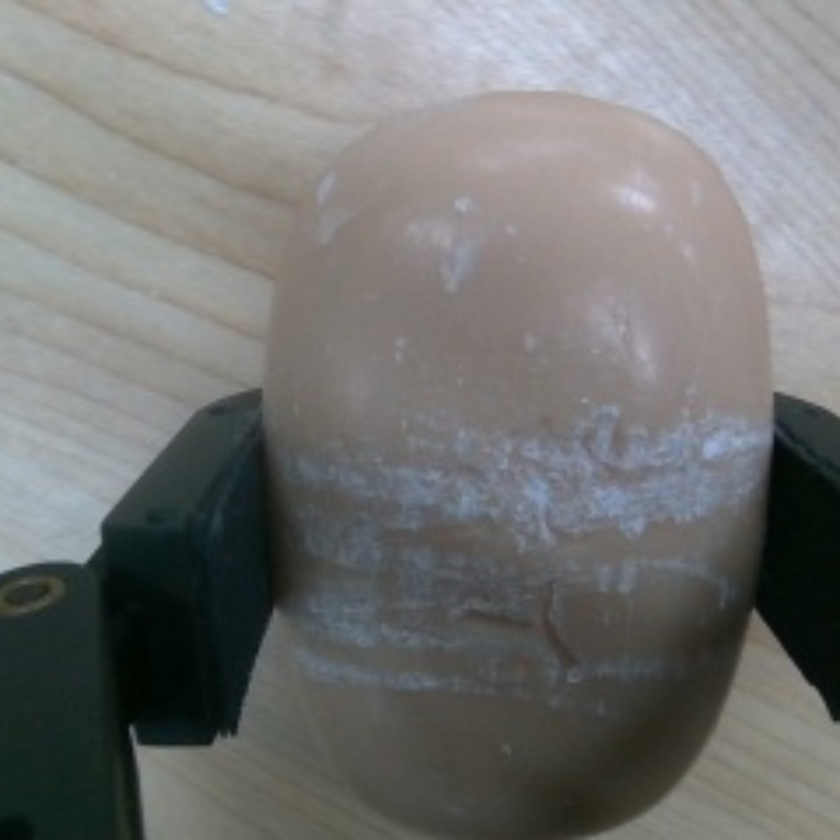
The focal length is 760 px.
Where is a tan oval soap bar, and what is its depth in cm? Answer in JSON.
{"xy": [519, 376], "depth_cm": 6.9}
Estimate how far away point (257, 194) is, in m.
0.11
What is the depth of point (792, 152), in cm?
10.9
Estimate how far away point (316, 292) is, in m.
0.07
